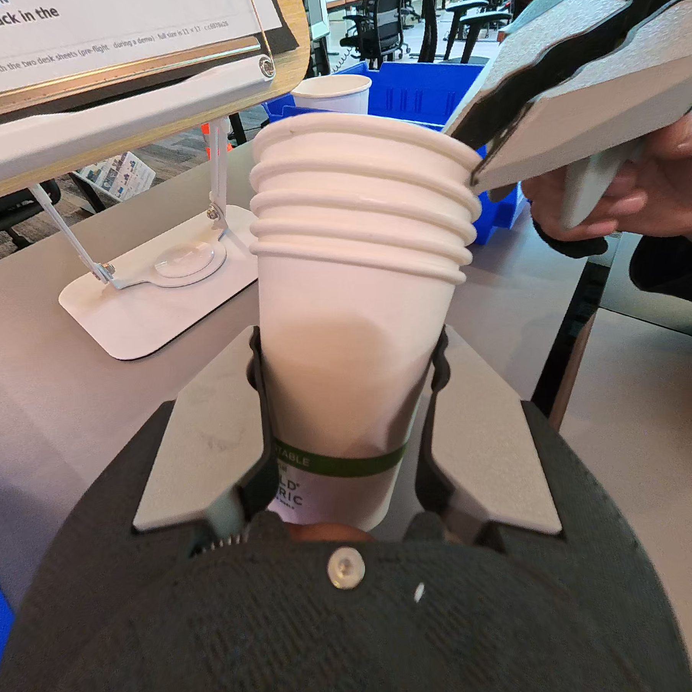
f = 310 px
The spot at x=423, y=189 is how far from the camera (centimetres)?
approximately 8.6 centimetres
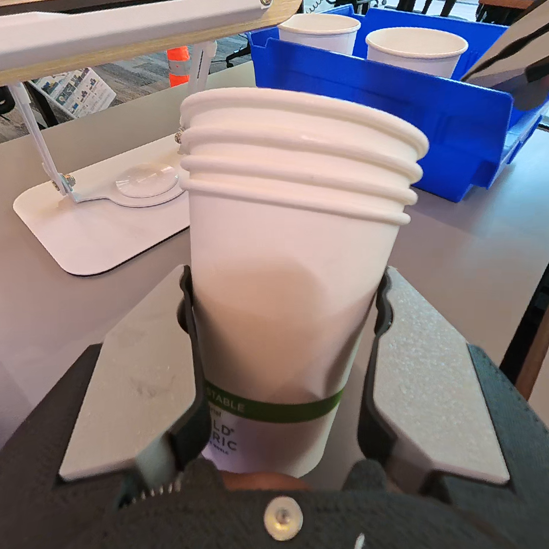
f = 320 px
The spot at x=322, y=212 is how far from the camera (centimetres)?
approximately 9.0 centimetres
